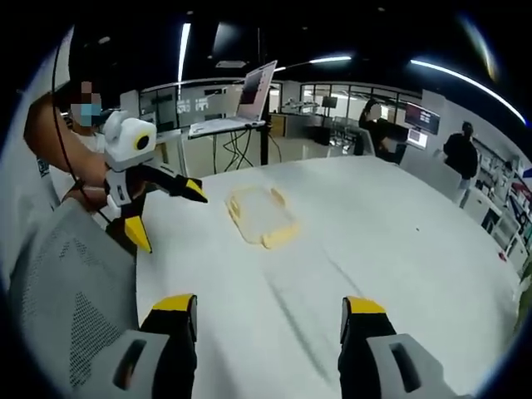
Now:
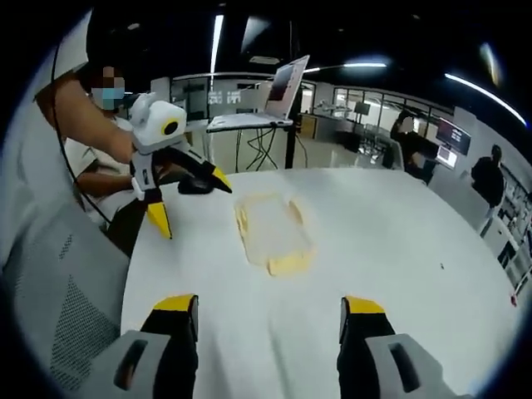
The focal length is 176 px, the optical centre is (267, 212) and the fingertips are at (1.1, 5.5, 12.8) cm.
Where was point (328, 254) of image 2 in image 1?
[312, 228]
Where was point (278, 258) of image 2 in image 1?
[270, 234]
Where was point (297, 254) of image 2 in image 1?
[286, 229]
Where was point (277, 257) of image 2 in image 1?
[269, 233]
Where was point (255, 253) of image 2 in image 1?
[249, 233]
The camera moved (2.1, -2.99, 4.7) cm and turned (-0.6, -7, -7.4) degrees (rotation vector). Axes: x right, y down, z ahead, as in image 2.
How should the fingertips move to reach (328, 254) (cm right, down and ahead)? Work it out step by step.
Same point in image 1: (312, 228)
Lens distortion: too large to triangulate
Depth ≈ 26.9 cm
Right of the camera ≈ 10.0 cm
Down from the camera ≈ 6.8 cm
From the fingertips = (right, down, depth) - fingertips = (10.0, 6.8, 26.9) - (1.1, 5.5, 12.8) = (8.9, 1.3, 14.1) cm
Is that point where the fingertips would close? no
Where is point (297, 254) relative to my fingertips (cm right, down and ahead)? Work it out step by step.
Same point in image 1: (286, 229)
Lens distortion: small
Without the rotation = (286, 229) rotated by (0.6, 7, 7.4) degrees = (306, 231)
Parallax in y = 231 - 254 = -23 px
Pixels from centre = 231 - 212 = 19 px
Depth = (focal length * move down - pixels from centre * move ahead) / parallax = (176 * (-2.99) - 19 * 4.7) / (-23) = (-526.24 - 89.3) / (-23) = -615.54 / (-23) = 26.8 cm
Right of the camera ≈ 4.7 cm
Down from the camera ≈ 6.5 cm
From the fingertips = (right, down, depth) - fingertips = (4.7, 6.5, 26.8) - (1.1, 5.5, 12.8) = (3.6, 1.0, 14.0) cm
Is that point where the fingertips would close? no
